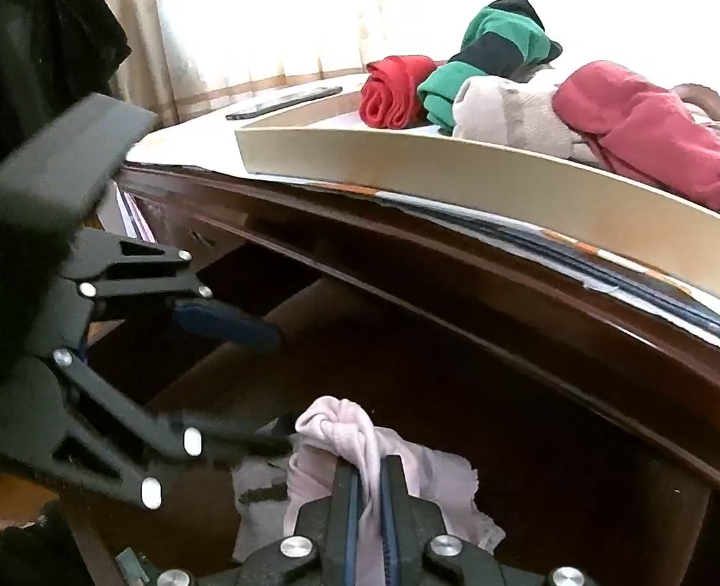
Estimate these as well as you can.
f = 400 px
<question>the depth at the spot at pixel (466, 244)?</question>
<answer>Approx. 14.5 centimeters</answer>
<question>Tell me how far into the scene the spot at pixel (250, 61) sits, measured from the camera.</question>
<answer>Approx. 86.1 centimeters</answer>
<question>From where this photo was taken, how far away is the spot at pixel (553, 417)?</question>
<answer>Approx. 23.0 centimeters</answer>
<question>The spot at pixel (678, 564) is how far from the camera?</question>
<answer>Approx. 12.7 centimeters</answer>
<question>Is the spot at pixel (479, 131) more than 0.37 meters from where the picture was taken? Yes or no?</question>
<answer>No</answer>
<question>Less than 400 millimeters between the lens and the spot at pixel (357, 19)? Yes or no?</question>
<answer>No</answer>
